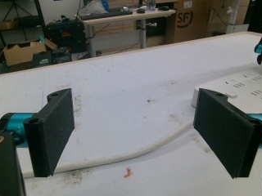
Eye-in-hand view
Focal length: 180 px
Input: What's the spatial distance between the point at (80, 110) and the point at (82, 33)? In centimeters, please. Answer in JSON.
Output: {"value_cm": 259.2}
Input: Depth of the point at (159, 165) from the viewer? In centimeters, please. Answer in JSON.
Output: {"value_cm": 19.0}
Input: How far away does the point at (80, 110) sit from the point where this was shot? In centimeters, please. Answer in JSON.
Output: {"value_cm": 27.9}
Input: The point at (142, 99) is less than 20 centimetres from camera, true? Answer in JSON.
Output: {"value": false}
